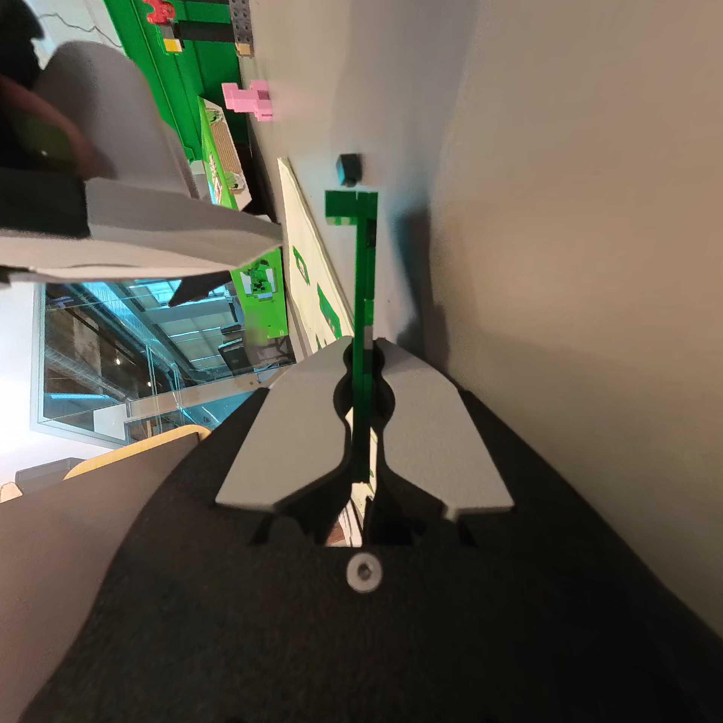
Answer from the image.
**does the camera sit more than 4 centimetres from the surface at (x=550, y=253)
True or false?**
True.

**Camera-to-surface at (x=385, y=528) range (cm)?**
12.3 centimetres.

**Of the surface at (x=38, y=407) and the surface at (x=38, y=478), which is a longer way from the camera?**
The surface at (x=38, y=478).

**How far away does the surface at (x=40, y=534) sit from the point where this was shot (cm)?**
40.1 centimetres.

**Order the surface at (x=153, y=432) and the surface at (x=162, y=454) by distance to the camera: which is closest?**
The surface at (x=162, y=454).

